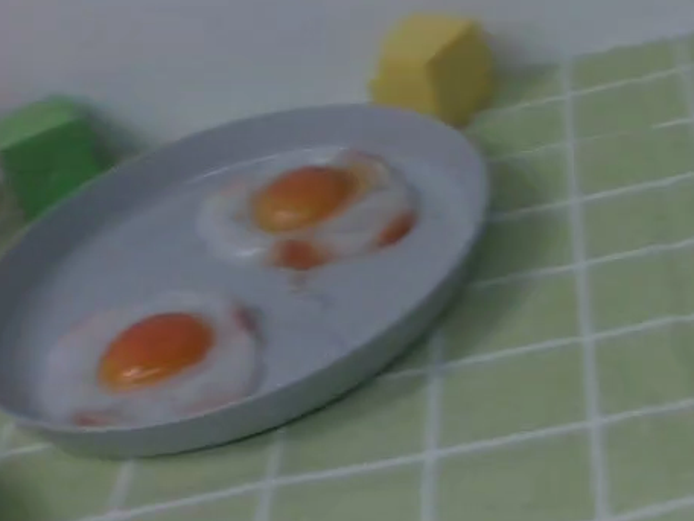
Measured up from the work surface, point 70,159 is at 0.017 meters.
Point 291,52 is 0.025 meters above the work surface.
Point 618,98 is 0.000 meters above the work surface.
